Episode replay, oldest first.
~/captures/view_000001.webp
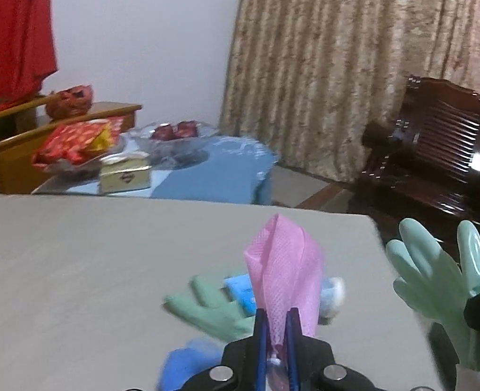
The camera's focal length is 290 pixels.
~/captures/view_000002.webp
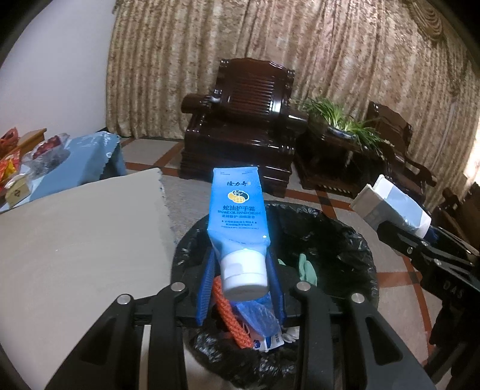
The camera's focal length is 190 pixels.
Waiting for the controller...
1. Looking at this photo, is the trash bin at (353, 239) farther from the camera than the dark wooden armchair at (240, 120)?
No
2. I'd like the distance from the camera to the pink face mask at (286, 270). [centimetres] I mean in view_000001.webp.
Roughly 12.7 centimeters
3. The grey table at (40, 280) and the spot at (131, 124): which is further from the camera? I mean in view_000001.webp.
The spot at (131, 124)
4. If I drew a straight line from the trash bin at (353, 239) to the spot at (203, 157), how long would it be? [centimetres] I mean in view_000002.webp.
Roughly 111.8 centimeters
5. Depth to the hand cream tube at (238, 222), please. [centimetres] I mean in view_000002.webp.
Roughly 13.8 centimeters
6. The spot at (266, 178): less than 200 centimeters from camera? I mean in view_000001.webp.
Yes
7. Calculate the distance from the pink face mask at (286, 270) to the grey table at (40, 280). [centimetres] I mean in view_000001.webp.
Roughly 40.4 centimeters
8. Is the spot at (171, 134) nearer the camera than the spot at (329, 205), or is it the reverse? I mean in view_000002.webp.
The spot at (329, 205)
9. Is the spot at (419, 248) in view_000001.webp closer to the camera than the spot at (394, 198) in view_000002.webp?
No
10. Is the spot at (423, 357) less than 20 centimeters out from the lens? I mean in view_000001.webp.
No
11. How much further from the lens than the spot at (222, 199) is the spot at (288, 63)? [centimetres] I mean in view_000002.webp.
Roughly 120.7 centimeters
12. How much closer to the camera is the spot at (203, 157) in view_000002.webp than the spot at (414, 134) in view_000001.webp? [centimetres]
32.1 centimeters
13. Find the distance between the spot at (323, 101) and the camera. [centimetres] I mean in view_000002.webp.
Roughly 136.4 centimeters
